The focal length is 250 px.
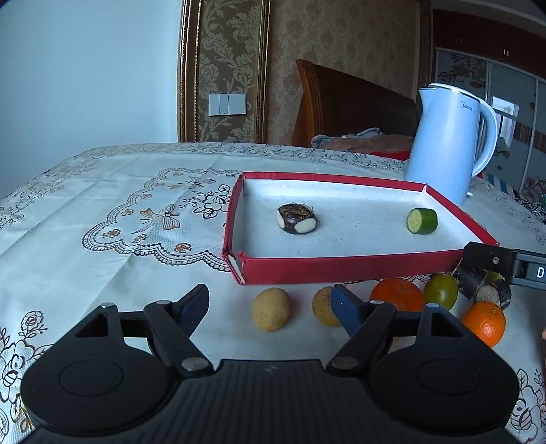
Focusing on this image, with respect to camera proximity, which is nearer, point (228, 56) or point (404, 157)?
point (228, 56)

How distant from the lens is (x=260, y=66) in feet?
3.192

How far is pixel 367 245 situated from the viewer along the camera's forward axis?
0.273m

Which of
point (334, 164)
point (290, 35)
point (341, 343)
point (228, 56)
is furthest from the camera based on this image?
point (290, 35)

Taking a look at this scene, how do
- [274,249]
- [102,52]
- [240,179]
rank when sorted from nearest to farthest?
[274,249] → [240,179] → [102,52]

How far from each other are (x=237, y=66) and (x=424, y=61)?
8.487ft

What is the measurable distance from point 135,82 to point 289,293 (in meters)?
0.946

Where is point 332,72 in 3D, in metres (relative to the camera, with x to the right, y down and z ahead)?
(0.363, -0.900, 1.259)

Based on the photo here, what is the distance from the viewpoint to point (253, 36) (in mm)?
878

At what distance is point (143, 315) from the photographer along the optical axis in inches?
3.45

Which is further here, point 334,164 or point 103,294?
point 334,164

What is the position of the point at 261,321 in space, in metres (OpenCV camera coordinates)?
(-0.006, 0.063, 0.164)

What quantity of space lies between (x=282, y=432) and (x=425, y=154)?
0.524 metres

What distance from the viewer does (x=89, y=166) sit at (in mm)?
492

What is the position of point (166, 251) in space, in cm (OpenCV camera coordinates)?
(-10.5, 2.4, 24.3)

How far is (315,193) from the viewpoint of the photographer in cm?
37.3

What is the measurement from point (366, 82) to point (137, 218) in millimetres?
1783

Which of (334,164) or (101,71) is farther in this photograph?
(101,71)

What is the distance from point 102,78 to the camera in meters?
0.663

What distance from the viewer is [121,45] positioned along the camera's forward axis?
63.3 centimetres

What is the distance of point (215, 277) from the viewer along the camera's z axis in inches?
8.45

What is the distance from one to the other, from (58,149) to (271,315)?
1.034 m

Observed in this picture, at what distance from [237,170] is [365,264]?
335 millimetres
